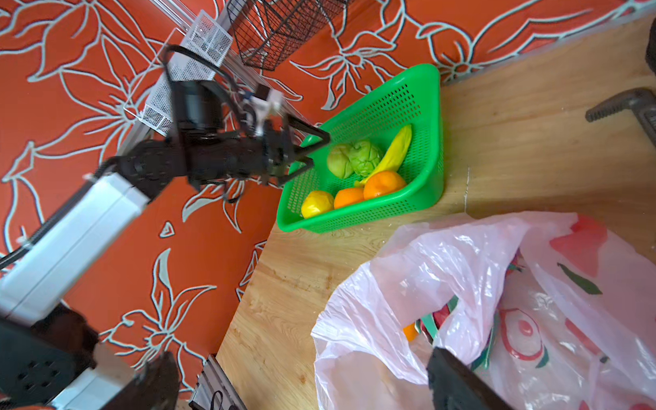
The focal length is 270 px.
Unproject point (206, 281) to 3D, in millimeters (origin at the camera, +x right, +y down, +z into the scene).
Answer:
(-348, 203, 734)

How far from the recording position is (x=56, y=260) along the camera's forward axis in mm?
273

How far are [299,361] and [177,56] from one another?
2.122ft

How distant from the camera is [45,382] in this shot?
0.883ft

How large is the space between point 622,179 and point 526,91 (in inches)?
7.29

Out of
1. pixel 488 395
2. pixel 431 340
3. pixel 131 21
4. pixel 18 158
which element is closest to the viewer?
pixel 488 395

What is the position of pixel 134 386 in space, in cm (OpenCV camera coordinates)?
(-5.4, 4.7, 7.0)

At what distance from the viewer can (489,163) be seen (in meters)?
0.427

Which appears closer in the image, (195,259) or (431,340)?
(431,340)

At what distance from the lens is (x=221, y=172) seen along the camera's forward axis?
374mm

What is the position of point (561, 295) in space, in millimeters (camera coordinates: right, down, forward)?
(142, 52, 178)

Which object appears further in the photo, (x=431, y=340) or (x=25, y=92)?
(x=25, y=92)

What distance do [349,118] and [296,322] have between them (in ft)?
1.420

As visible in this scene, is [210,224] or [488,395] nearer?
[488,395]

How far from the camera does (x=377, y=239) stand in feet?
1.674

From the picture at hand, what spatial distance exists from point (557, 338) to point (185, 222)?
0.747 metres

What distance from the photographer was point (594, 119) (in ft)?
1.178

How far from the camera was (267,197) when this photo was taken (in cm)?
86.4

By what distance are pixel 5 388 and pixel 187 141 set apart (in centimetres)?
31.6

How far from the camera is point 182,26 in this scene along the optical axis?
2.286 ft

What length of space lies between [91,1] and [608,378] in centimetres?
101.9

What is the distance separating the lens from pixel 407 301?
244mm

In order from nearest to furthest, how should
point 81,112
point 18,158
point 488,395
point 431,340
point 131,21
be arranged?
point 488,395, point 431,340, point 18,158, point 81,112, point 131,21
